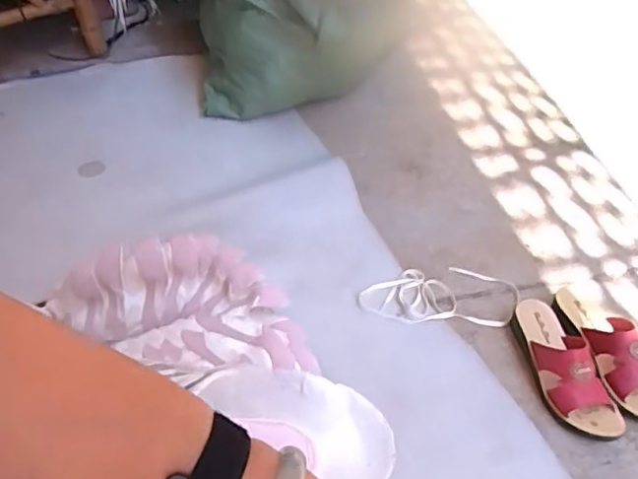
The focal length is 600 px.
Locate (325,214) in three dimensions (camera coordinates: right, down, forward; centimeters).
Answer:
(1.1, -4.3, 103.9)

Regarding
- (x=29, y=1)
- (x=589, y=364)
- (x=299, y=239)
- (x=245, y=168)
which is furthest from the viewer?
(x=29, y=1)

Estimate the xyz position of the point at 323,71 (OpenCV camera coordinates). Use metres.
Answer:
(0.008, -0.317, 1.136)

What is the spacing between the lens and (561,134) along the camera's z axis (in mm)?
1304

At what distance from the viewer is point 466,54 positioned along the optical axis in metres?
1.40

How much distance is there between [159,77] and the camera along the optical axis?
1364mm

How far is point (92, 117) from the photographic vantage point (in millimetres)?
1252

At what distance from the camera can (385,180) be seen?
1.20 meters

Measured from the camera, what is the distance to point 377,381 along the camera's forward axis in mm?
898

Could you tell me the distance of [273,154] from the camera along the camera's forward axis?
46.21 inches

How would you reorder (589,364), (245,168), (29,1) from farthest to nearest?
(29,1) > (245,168) > (589,364)

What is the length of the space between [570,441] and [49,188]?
37.82 inches

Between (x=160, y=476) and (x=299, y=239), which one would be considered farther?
(x=299, y=239)

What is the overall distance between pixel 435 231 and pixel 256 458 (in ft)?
2.82

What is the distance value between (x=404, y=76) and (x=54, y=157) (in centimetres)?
72.5

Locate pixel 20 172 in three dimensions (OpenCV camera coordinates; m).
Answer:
(-0.563, -0.125, 1.133)

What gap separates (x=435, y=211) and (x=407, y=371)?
14.26 inches

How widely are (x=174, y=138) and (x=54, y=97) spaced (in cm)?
30.2

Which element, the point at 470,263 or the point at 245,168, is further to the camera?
the point at 245,168

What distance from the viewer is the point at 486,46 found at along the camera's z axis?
147.4 centimetres

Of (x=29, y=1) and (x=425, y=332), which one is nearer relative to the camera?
(x=425, y=332)

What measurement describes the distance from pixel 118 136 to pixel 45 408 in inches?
41.07

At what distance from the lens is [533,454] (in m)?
0.80
